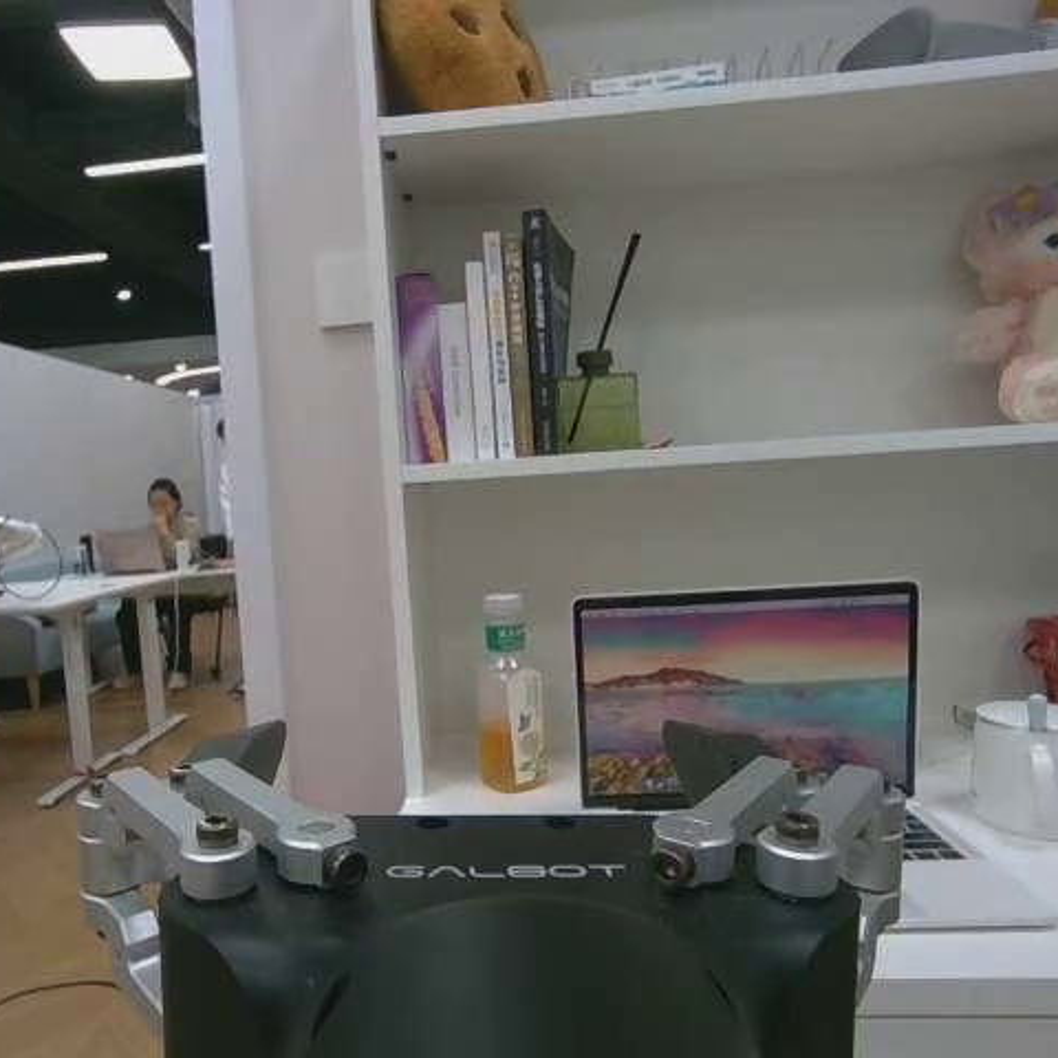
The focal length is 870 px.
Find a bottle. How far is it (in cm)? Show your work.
Position in the image: (510, 688)
Endpoints: (512, 594), (512, 792)
Apparent span = 792 − 594 = 198 px
Physical span ≈ 20.5 cm
Depth = focal length × physical span / apparent span = 870 × 20.5 / 198 = 90.1 cm
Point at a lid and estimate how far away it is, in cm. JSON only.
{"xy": [1010, 715], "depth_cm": 74.7}
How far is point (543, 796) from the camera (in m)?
0.885
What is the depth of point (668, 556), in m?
1.098
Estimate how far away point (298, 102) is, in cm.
111.2
